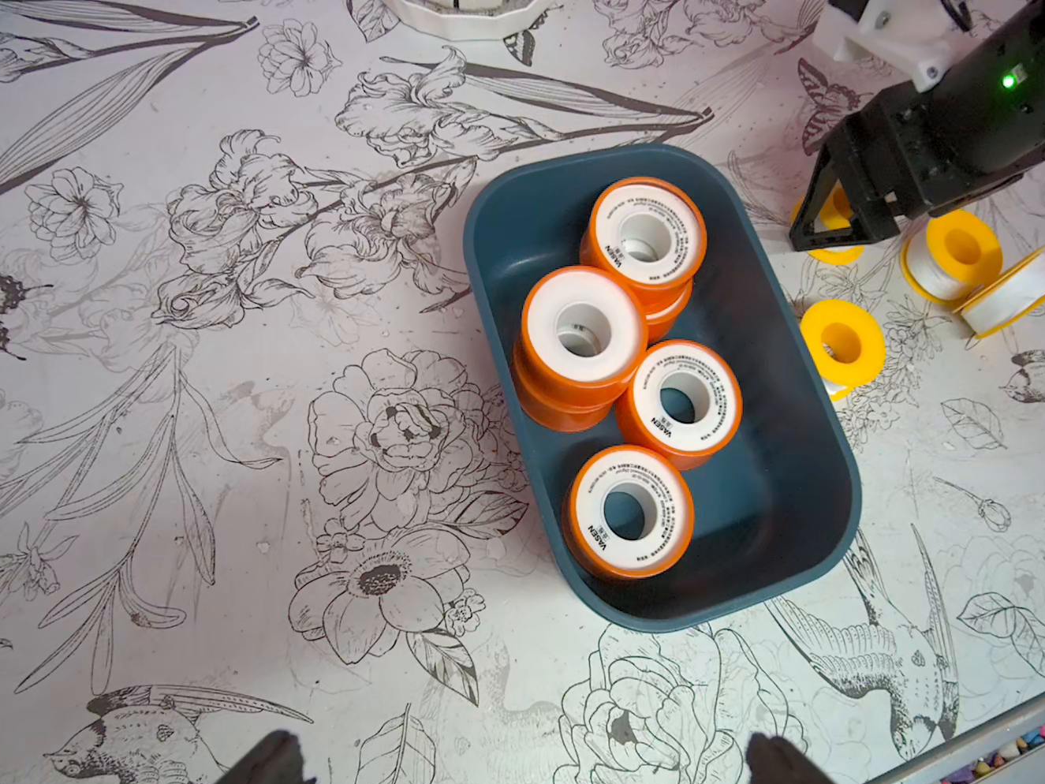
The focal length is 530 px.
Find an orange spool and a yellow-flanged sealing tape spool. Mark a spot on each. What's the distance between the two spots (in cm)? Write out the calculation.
Orange spool: at (647, 234), depth ≈ 32.6 cm
Yellow-flanged sealing tape spool: at (841, 333), depth ≈ 34.7 cm
Difference in the image plane ≈ 14.2 cm
Depth difference = 34.7 − 32.6 = 2.1 cm
Distance = √(difference in the image plane² + depth difference²) = √(14.2² + 2.1²) = 14.4 cm
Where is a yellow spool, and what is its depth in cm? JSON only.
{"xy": [831, 208], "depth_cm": 34.7}
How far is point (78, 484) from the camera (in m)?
0.294
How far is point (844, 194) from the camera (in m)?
0.337
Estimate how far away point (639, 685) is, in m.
0.296
